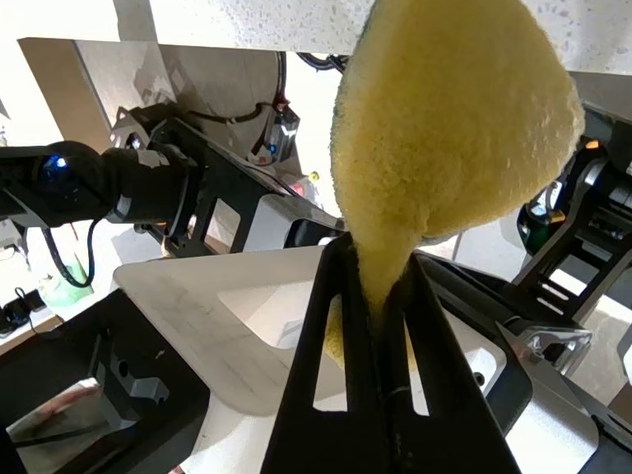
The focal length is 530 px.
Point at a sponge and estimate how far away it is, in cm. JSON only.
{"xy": [447, 117], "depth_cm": 10.6}
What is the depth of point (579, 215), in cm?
91.3
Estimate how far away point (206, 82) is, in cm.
211.1
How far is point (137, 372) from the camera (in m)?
0.261
